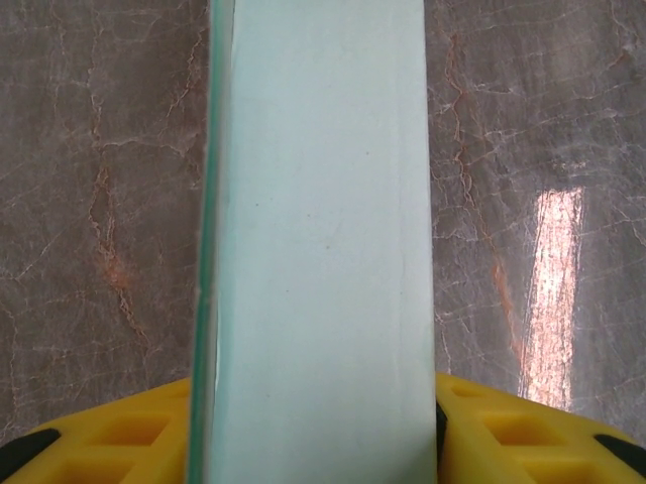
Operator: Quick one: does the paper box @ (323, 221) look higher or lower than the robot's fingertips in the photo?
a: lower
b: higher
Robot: b
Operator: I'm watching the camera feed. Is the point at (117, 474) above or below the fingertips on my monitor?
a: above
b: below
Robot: b
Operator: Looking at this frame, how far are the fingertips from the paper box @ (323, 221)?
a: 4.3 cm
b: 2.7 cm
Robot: a
